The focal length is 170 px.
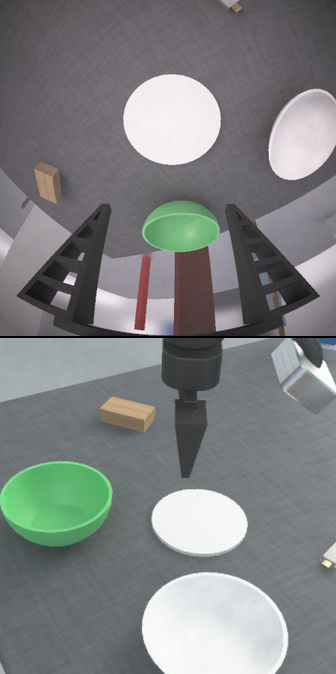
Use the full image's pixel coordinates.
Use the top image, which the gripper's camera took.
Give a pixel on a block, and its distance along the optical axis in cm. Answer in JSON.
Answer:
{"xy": [48, 182], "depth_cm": 18.9}

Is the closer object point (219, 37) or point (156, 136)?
point (219, 37)

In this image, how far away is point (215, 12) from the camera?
93 mm

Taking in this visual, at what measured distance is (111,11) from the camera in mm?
93

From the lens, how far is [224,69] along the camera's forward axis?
0.123m

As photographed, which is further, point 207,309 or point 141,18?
point 207,309

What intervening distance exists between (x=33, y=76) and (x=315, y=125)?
330mm

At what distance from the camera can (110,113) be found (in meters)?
0.153

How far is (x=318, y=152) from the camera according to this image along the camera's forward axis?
0.486 ft

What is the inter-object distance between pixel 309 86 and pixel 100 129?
233mm

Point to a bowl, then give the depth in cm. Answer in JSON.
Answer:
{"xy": [180, 227], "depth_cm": 24.9}

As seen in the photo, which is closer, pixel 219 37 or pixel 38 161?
pixel 219 37

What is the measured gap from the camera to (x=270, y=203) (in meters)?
0.226

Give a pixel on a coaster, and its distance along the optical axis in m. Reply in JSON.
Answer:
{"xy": [172, 119], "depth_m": 0.151}

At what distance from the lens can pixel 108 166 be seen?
0.193 m

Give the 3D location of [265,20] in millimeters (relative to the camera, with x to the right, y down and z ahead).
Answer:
(87, -129, 89)

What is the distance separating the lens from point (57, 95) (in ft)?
0.455

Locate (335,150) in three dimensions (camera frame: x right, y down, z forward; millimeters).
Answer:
(253, -22, 162)

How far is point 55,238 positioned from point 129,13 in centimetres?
191.7

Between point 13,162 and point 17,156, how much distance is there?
0.022m
